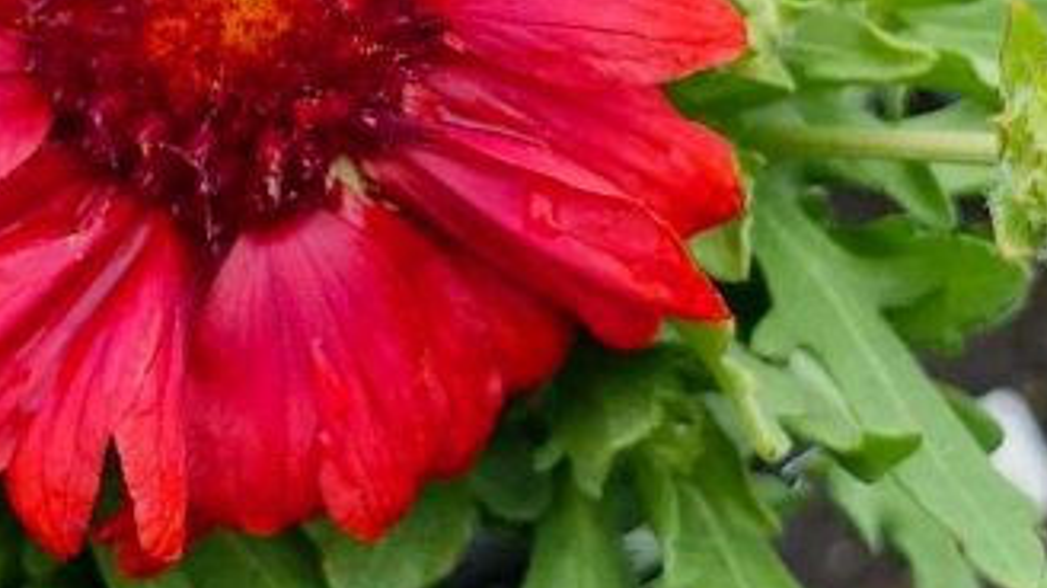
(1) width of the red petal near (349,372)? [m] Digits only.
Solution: 0.030
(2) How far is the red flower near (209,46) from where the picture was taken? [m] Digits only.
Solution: 0.297
